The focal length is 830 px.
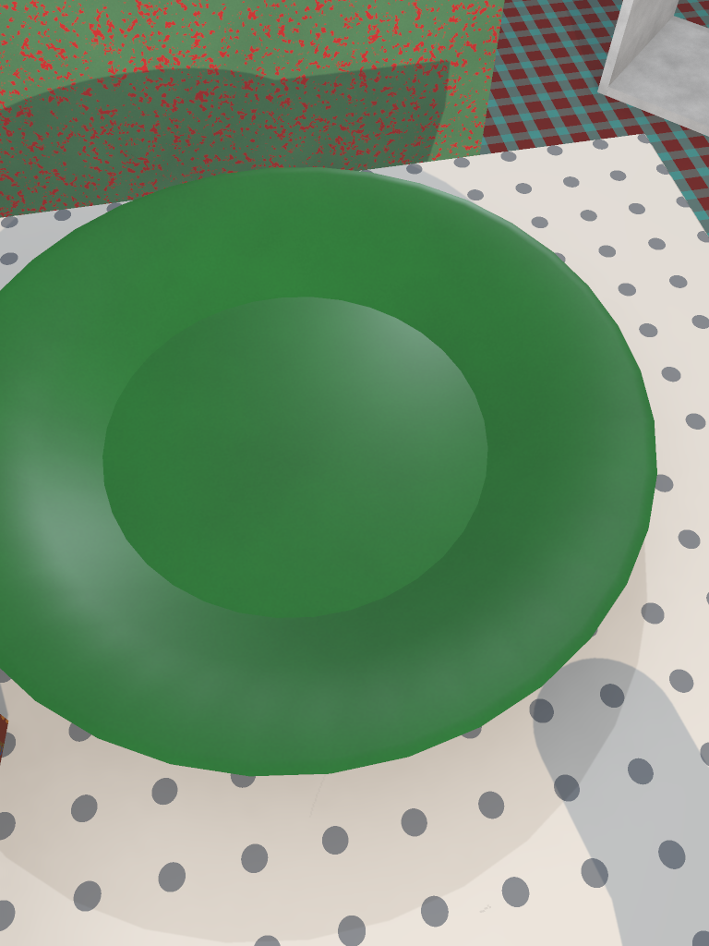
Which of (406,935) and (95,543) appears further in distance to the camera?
(95,543)

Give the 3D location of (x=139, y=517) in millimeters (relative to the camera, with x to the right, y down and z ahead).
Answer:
(-55, 11, 212)

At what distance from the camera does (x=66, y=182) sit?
0.477 metres

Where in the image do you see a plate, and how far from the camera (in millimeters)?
[308, 470], 220 millimeters

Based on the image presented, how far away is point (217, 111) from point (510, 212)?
24.8 centimetres

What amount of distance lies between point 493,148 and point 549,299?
47.98 inches

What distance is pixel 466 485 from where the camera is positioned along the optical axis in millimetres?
218

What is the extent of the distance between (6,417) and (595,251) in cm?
18.7

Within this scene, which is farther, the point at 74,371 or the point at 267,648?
the point at 74,371

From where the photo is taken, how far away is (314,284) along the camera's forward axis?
0.253 meters

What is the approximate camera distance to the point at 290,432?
8.91 inches

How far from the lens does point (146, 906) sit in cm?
16.9

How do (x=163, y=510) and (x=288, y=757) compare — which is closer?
(x=288, y=757)

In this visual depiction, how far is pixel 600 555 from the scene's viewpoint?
192 millimetres

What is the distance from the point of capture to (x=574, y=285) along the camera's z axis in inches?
9.23

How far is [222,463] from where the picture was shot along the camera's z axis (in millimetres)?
221

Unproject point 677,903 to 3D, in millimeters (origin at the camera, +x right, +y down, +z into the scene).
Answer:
(66, 89, 170)

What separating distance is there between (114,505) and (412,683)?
90 millimetres
